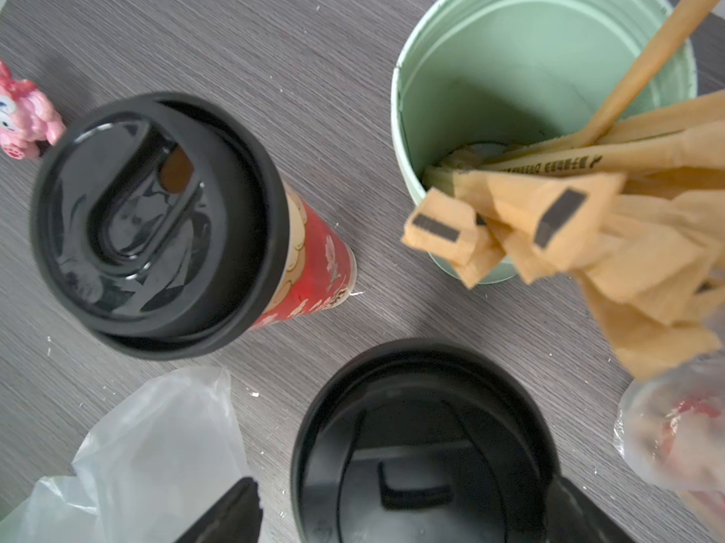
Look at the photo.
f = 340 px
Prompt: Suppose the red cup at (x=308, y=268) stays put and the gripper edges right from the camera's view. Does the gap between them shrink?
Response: no

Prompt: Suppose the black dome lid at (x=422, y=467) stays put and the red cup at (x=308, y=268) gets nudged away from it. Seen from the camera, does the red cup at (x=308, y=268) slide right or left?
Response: left

